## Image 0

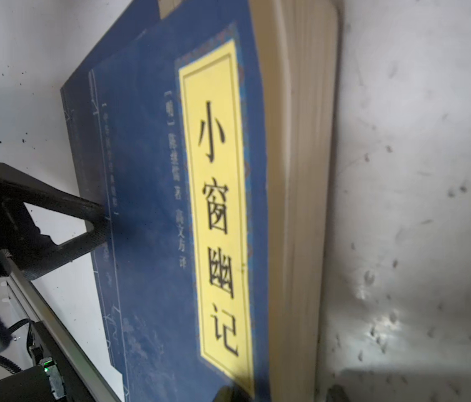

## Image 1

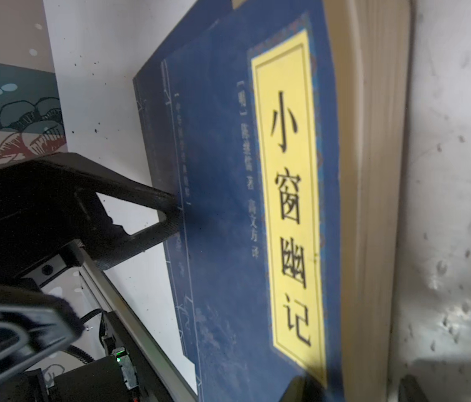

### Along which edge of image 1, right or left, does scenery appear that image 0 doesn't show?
left

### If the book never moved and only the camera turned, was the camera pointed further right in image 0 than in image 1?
yes

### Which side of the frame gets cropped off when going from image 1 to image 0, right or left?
left

